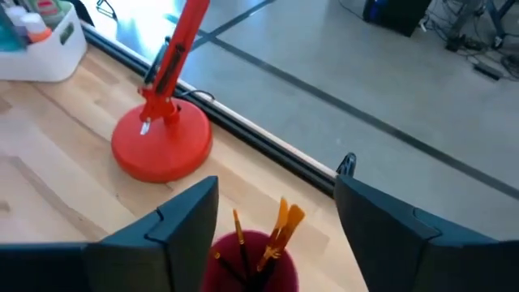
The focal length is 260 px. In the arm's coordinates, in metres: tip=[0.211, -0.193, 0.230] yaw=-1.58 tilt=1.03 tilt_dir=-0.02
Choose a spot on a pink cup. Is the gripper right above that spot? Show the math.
Pink cup: at (246, 264)
Going straight down, the gripper lands at: (268, 261)
Offset right in the picture ≈ -0.016 m
Offset up in the picture ≈ 0.002 m
Picture right, in the arm's axes = (cos(yaw), sin(yaw)) = (cos(-1.58), sin(-1.58)) = (-0.009, -1.000)
Picture up, in the arm's axes = (-sin(yaw), cos(yaw)) = (1.000, -0.009)
Move = offset right × picture right + offset up × picture up = -0.016 × (-0.009, -1.000) + 0.002 × (1.000, -0.009) = (0.002, 0.016) m
Goal = tip + move = (0.211, -0.193) + (0.002, 0.016) = (0.213, -0.177) m
Distance to move = √(0.002² + 0.016²) = 0.016 m
Lined up (within 0.02 m)? 0.016 < 0.02, so yes
